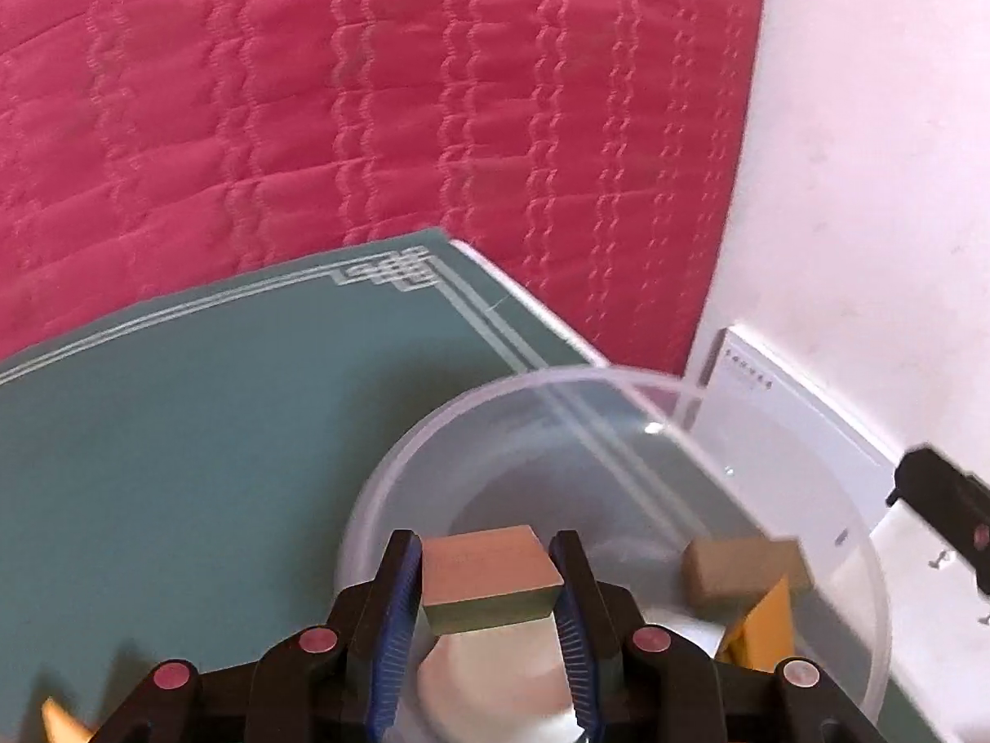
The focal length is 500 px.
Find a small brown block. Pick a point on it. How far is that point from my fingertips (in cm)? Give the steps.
Where the fingertips would meet: pixel (489, 543), depth: about 13.1 cm
Small brown block: pixel (497, 578), depth: about 10.3 cm
Forward = object depth - fingertip depth = 10.3 - 13.1 = -2.8 cm
Right of the fingertips: about 0.2 cm
Down from the fingertips: about 0.1 cm
Straight-line distance = sqrt(forward^2 + right^2 + down^2) = sqrt((-2.8)^2 + 0.2^2 + 0.1^2) = 2.8 cm
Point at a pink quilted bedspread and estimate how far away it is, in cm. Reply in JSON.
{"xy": [135, 69], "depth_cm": 24.0}
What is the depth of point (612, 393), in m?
0.26
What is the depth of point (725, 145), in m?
0.60
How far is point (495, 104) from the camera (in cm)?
41.9
